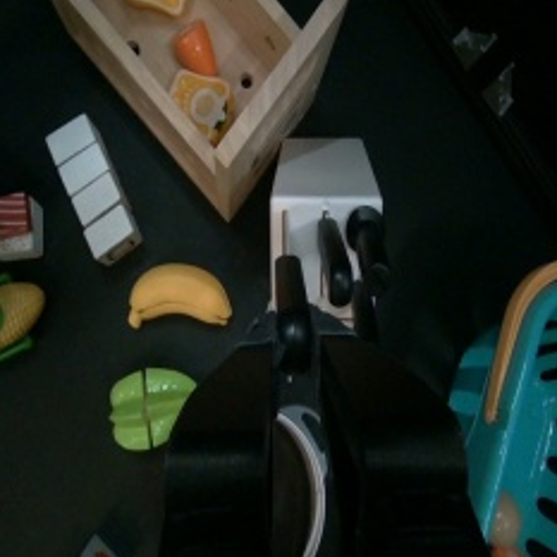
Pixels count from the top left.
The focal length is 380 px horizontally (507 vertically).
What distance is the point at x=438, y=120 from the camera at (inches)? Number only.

15.7

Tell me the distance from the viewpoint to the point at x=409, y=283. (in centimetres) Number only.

38.2

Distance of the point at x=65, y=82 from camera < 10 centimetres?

no

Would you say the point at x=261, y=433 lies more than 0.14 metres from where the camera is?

no

